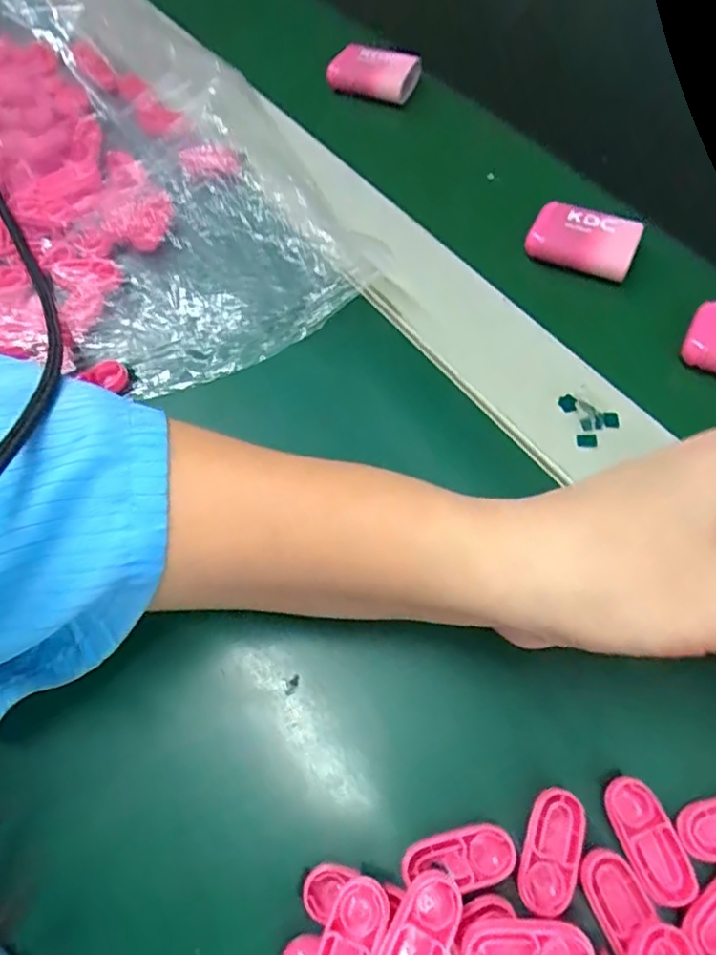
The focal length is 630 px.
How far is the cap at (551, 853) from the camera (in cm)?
18.8
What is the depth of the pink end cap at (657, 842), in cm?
18.8
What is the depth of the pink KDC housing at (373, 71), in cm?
39.1
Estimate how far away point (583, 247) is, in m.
0.305
